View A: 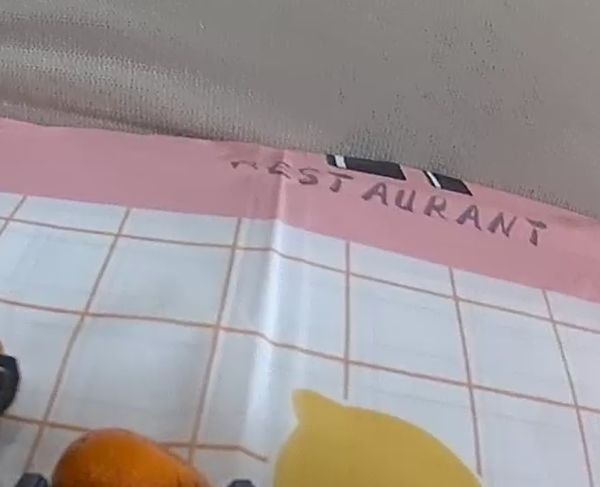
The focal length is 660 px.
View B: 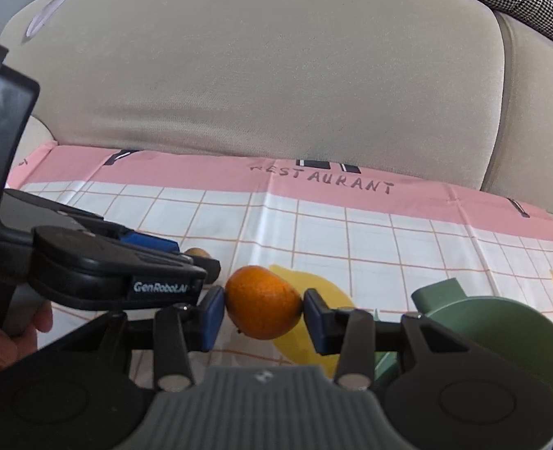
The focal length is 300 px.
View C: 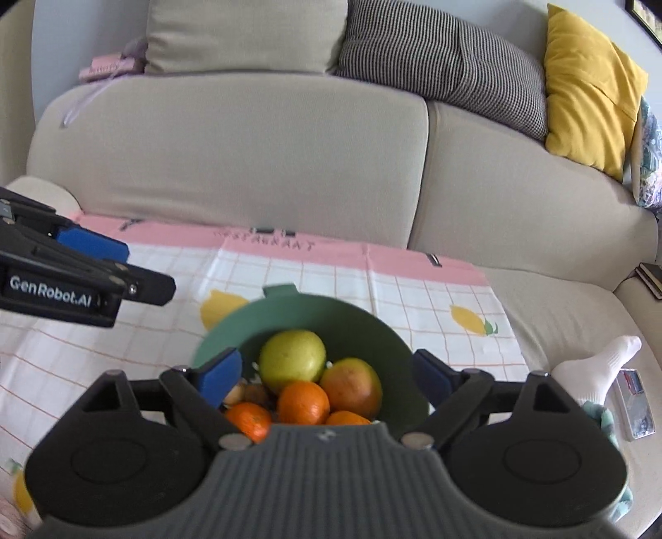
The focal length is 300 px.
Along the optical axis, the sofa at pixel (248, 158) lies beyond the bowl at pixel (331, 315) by twenty-one centimetres.
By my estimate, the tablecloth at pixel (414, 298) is forty-five centimetres from the camera.
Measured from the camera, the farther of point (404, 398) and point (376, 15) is point (376, 15).
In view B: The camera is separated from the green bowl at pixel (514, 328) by fifteen centimetres.
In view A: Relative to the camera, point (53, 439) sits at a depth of nineteen centimetres.
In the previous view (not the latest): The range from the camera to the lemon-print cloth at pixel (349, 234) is twenty-nine centimetres.
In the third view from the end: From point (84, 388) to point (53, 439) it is two centimetres.
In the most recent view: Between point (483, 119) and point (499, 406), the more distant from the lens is point (483, 119).
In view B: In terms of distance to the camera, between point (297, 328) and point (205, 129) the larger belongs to point (205, 129).
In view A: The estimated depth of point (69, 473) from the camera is thirteen centimetres.
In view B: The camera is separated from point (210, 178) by thirty-four centimetres.
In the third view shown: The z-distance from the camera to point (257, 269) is forty-five centimetres.
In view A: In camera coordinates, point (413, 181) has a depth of thirty-eight centimetres.
